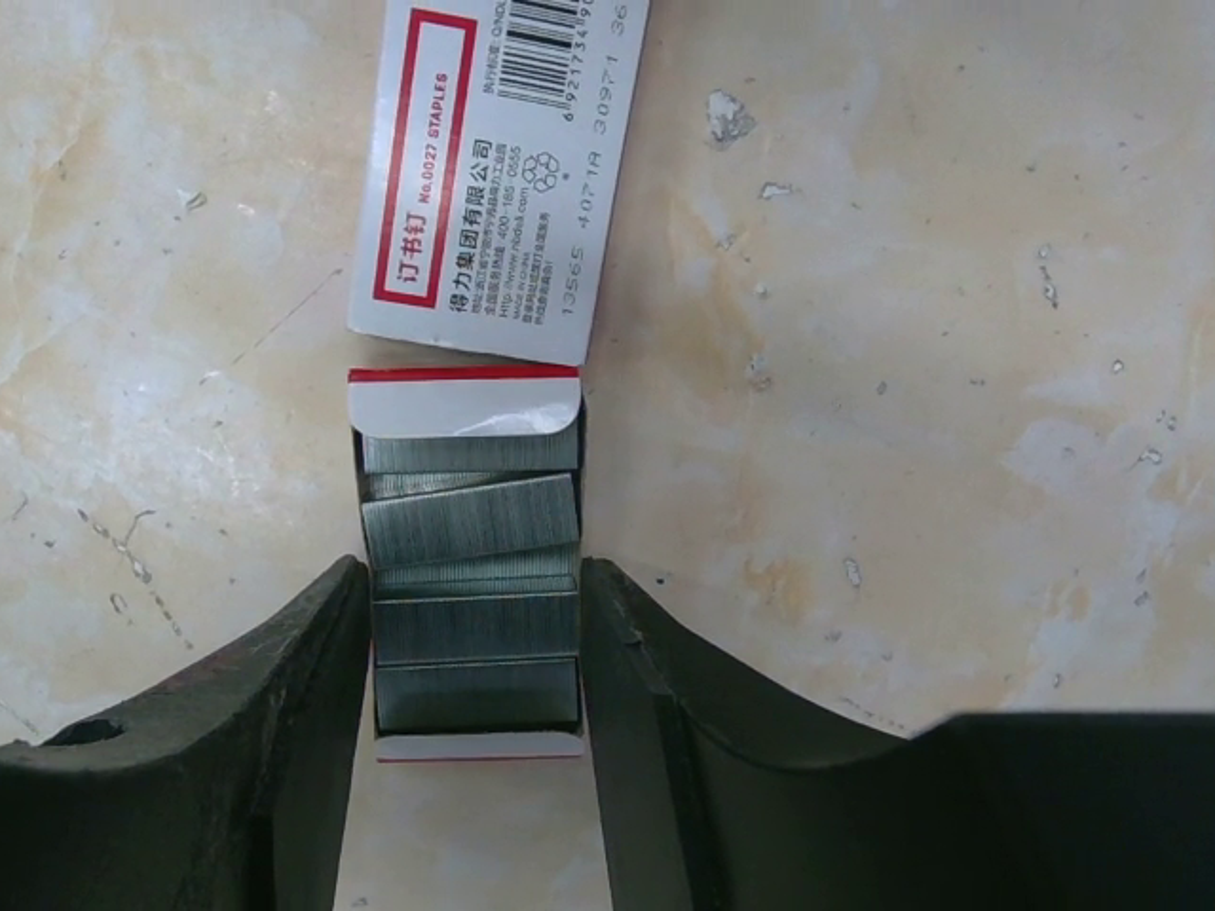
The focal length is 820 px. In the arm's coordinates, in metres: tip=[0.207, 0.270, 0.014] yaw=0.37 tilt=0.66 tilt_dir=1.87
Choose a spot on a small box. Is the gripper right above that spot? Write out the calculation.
Small box: at (507, 74)
Spot straight below the gripper: (478, 574)
Offset right in the picture: about 0.004 m
Offset up in the picture: about 0.082 m
Picture right, in the arm's axes = (cos(yaw), sin(yaw)) = (cos(0.37), sin(0.37)) = (0.932, 0.362)
Picture up, in the arm's axes = (-sin(yaw), cos(yaw)) = (-0.362, 0.932)
Move = offset right * picture right + offset up * picture up = 0.004 * (0.932, 0.362) + 0.082 * (-0.362, 0.932) = (-0.026, 0.078) m
Goal = tip + move = (0.207, 0.270) + (-0.026, 0.078) = (0.181, 0.348) m
Length of the move = sqrt((-0.026)^2 + 0.078^2) = 0.082 m
Lined up (within 0.02 m)? 0.082 >= 0.02, so no
